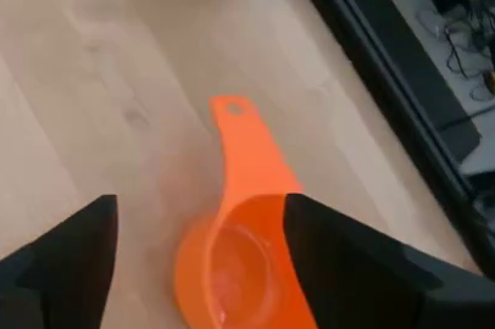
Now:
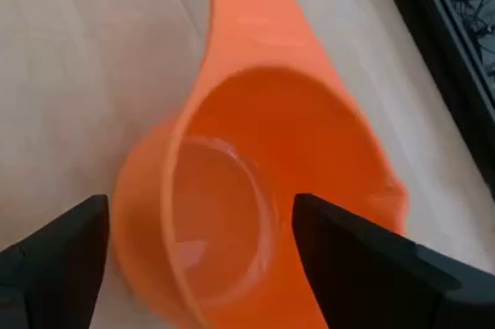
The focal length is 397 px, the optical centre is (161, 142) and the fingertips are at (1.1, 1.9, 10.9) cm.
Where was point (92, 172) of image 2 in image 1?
[158, 250]
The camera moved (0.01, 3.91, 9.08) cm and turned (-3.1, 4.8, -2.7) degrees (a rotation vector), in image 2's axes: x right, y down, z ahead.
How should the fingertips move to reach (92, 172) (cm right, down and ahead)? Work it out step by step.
In image 1: (158, 250)
Lens distortion: small
Corrected for the turn = (158, 250) rotated by (3.1, -4.8, 2.7) degrees = (120, 227)
Disparity in y = 227 - 172 = 55 px
Pixels from centre = 227 - 142 = 85 px
Depth = (focal length * move down - pixels from centre * move ahead) / disparity = (397 * 3.91 - 85 * 9.08) / 55 = (1552.27 - 771.8) / 55 = 780.47 / 55 = 14.2 cm
Right of the camera = (x - centre x) * depth / focal length = (92 - 161) * 14.2 / 397 = -2.5 cm
Down from the camera = (y - centre y) * depth / focal length = (172 - 142) * 14.2 / 397 = 1.1 cm
From the fingertips = (right, down, depth) - fingertips = (-2.5, 1.1, 14.2) - (1.1, 1.9, 10.9) = (-3.6, -0.8, 3.3) cm
Is that point where the fingertips would close? no
